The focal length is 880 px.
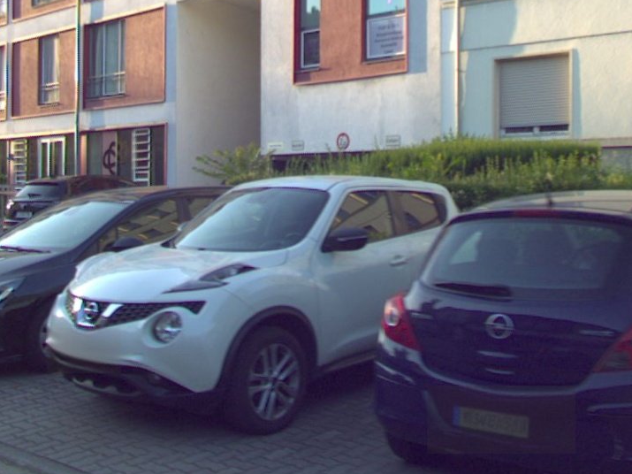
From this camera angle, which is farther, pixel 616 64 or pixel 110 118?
pixel 110 118

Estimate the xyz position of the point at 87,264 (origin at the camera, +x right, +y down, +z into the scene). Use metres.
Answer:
(-1.62, 0.19, 6.21)

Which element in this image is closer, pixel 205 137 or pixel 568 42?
pixel 568 42

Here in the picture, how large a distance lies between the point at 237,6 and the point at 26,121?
9289 millimetres

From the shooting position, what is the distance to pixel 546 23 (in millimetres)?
17585

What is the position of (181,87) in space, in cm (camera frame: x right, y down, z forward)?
(-397, -430, 2561)

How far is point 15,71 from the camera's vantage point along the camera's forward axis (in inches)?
1248

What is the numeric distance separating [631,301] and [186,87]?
2300 cm

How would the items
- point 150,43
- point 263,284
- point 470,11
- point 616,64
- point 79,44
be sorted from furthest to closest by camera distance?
point 79,44 → point 150,43 → point 470,11 → point 616,64 → point 263,284

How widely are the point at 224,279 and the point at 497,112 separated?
1400 centimetres

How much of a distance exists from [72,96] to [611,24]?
18.5m

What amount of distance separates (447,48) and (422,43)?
2.17 ft

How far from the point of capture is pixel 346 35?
20.9 m

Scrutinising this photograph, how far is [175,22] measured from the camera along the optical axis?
2532 cm

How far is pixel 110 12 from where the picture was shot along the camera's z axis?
27496mm

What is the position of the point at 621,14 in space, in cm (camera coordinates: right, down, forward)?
(576, -408, 1663)

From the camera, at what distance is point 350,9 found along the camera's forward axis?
2072 centimetres

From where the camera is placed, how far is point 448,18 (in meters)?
18.9

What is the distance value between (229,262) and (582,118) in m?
13.2

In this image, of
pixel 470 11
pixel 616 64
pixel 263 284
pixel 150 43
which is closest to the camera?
pixel 263 284

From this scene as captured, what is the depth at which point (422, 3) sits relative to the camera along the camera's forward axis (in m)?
19.3

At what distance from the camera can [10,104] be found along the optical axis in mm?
31994

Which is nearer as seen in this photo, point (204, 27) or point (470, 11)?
point (470, 11)
